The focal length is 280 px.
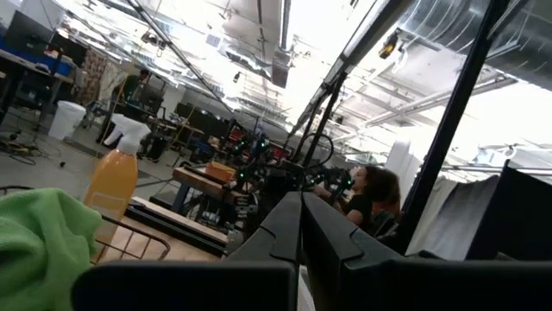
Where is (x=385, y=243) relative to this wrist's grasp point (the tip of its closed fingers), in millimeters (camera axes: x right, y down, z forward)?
(280, 209, 635)

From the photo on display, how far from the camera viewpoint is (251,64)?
563.4cm

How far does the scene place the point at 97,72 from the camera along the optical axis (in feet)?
17.168

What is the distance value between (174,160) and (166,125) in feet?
2.361

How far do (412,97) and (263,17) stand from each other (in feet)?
8.950

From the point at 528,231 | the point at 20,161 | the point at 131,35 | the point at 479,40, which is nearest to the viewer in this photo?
the point at 479,40

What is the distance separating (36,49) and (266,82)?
142.83 inches

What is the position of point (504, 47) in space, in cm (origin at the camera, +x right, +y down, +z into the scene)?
(177.1, -86.5, 216.0)

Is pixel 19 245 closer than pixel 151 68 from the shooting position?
Yes

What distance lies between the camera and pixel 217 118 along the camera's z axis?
5831 mm

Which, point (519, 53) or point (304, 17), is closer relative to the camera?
point (519, 53)

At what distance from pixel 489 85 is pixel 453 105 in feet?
10.796

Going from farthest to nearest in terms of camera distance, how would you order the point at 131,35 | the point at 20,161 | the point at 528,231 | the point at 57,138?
the point at 131,35 → the point at 57,138 → the point at 20,161 → the point at 528,231

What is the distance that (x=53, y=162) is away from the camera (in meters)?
3.452

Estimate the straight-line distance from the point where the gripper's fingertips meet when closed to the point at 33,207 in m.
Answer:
0.254

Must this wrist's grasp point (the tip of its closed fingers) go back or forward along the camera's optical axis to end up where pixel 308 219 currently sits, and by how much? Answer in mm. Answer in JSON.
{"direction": "back", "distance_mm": 22}

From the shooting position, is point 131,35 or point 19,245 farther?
point 131,35

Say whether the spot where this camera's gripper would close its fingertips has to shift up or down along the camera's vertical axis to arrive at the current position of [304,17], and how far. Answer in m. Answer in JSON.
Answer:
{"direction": "up", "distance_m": 1.929}

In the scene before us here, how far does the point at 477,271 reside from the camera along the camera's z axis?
0.036 metres

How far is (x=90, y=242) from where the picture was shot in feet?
0.975

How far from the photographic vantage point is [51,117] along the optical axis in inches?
177.96

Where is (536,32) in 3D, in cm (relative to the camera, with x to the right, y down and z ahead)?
(190.2, -92.2, 203.9)

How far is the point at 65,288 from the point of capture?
8.86 inches

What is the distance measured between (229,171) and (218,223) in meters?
0.861

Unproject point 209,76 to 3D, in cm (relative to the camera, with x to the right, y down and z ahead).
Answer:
(-140.9, -166.9, 573.0)

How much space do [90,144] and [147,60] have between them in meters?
1.955

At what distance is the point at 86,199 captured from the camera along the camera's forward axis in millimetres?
480
